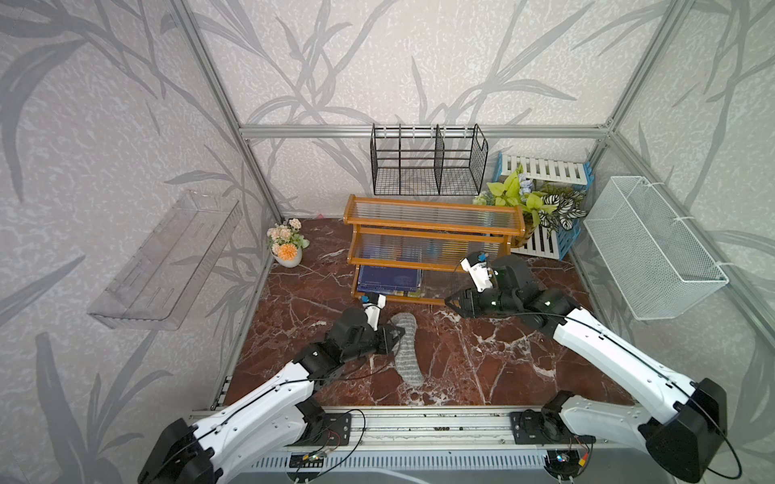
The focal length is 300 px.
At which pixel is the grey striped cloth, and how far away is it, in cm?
(410, 372), 73.0 cm
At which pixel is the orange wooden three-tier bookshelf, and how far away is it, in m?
(400, 250), 1.076 m
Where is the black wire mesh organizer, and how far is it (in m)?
(420, 160), 1.072 m
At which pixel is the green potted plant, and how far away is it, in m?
(515, 189), 0.943 m
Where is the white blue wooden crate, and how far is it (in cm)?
(554, 242), 112.6 cm
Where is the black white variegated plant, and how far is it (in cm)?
(566, 200), 91.3 cm
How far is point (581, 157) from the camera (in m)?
1.06
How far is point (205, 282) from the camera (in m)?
0.66
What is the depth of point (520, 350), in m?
0.89
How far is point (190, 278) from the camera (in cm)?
60.9
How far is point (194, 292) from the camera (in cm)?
63.8
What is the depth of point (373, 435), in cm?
74.5
